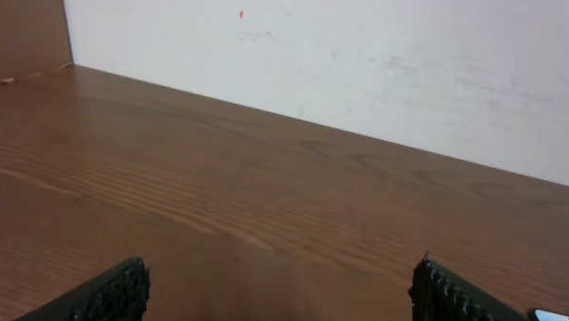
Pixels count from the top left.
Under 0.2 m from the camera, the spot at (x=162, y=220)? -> No.
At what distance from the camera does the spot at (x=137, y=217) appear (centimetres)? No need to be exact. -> About 33 cm from the camera.
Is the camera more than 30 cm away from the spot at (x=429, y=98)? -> Yes.
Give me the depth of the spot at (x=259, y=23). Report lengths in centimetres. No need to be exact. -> Depth: 56 cm.
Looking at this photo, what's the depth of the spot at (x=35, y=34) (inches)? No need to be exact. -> Its depth is about 22 in.
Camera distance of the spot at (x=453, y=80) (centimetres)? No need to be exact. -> Maybe 55 cm.
